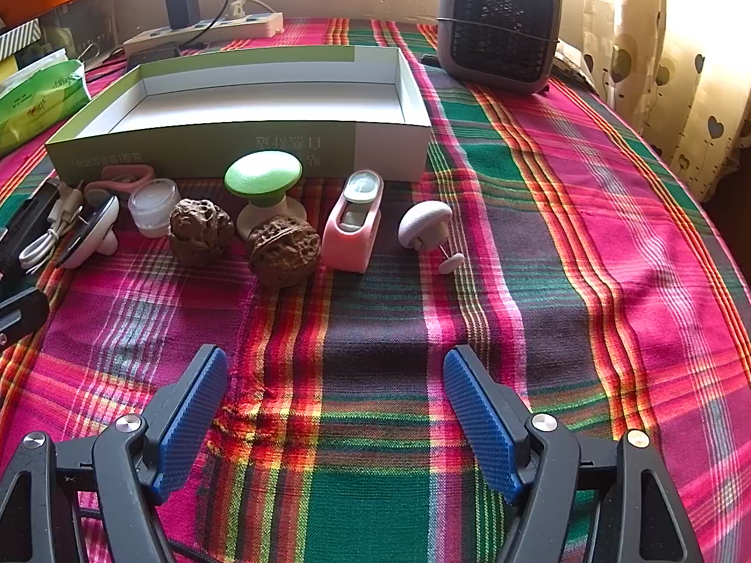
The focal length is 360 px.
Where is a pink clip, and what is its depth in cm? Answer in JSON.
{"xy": [352, 223], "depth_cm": 14.6}
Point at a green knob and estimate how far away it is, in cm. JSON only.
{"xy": [262, 176], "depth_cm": 14.4}
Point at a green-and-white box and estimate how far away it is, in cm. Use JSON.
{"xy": [342, 108], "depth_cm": 24.6}
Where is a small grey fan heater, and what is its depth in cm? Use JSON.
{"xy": [498, 11], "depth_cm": 24.0}
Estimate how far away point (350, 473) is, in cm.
9.5
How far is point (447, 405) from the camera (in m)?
0.111
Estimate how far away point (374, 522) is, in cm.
8.5
